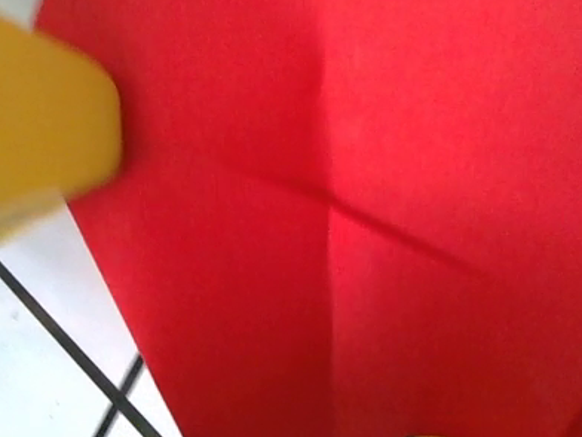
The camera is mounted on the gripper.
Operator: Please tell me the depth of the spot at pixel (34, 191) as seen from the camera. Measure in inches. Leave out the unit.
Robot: 2.9
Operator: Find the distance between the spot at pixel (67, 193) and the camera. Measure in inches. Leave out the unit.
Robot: 3.1
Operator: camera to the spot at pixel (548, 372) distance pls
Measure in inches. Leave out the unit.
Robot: 3.8
